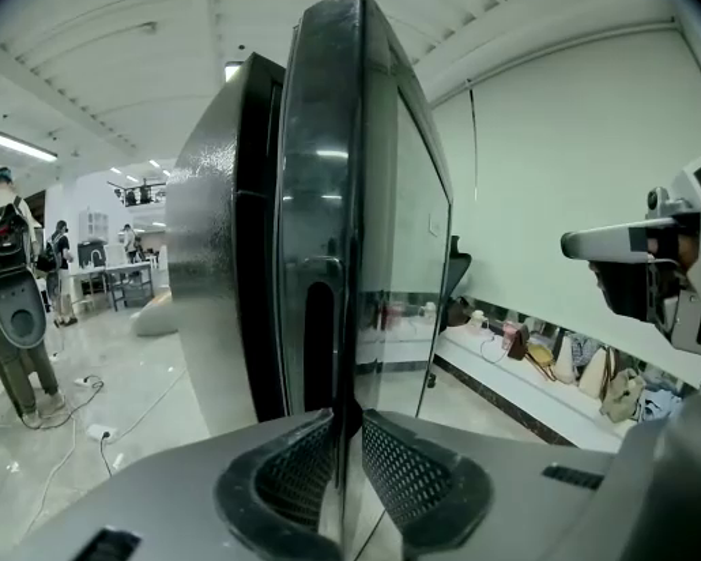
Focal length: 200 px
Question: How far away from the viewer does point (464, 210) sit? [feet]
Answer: Looking through the camera, point (464, 210) is about 5.4 feet away.

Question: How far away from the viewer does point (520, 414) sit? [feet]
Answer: Looking through the camera, point (520, 414) is about 3.0 feet away.

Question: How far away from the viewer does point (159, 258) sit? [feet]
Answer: Looking through the camera, point (159, 258) is about 9.5 feet away.

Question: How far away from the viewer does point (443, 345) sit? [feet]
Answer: Looking through the camera, point (443, 345) is about 5.4 feet away.

